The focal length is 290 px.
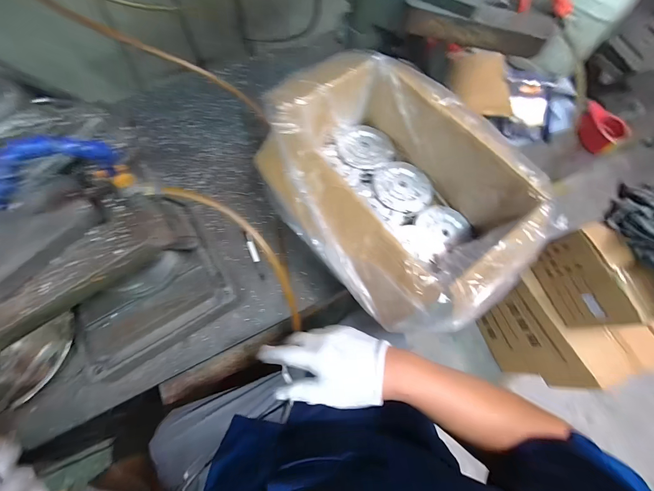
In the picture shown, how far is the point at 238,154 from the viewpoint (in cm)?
78.0

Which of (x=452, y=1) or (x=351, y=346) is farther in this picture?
(x=452, y=1)

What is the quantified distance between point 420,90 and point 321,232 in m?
0.347

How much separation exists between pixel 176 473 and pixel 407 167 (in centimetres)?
77.3

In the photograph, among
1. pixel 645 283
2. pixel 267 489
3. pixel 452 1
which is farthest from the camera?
pixel 645 283

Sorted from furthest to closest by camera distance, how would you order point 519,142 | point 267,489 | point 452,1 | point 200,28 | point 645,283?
point 200,28, point 519,142, point 645,283, point 452,1, point 267,489

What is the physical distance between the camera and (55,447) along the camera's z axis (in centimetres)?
74.4

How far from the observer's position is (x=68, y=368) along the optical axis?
0.576m

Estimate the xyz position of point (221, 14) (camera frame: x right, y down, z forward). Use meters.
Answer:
(-0.327, -0.720, 0.904)

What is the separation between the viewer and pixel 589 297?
0.749 meters

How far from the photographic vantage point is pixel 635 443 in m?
1.092

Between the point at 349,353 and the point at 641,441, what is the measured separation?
59.43 inches

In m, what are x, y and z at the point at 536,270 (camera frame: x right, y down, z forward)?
(0.625, 0.075, 0.865)

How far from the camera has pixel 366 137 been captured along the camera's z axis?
2.327 feet

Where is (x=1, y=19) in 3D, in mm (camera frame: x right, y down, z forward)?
(-728, -504, 649)

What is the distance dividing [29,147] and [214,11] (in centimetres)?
94.5

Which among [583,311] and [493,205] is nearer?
[493,205]

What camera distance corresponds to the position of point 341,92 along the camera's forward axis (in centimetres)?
60.1

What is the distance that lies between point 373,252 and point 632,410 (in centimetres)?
137.0

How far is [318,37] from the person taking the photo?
0.741m

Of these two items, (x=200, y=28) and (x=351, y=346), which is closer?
(x=351, y=346)

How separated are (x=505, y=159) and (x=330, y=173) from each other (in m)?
0.312

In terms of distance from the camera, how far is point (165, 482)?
20.74 inches
